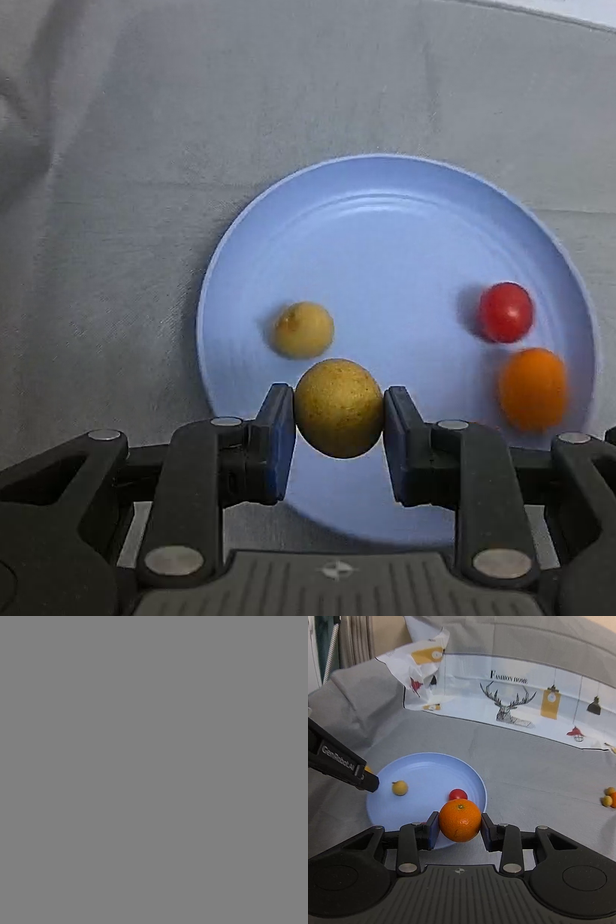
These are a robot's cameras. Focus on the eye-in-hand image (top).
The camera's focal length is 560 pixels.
Query: The blue plate at 393,226 — depth in cm? Use a full sentence.
Result: In camera coordinates, the blue plate at 393,226 has a depth of 29.2 cm.
Query: How wide must the gripper open to fit around the small yellow fruit at 302,328 in cm? Use a full sentence.
Result: A grasp on the small yellow fruit at 302,328 requires a jaw opening of about 2.7 cm.
Query: How far into the scene is the yellow-green fruit at 336,416, counting from the camera in cm? Use a full sentence.
Result: The yellow-green fruit at 336,416 is at a depth of 12.8 cm.
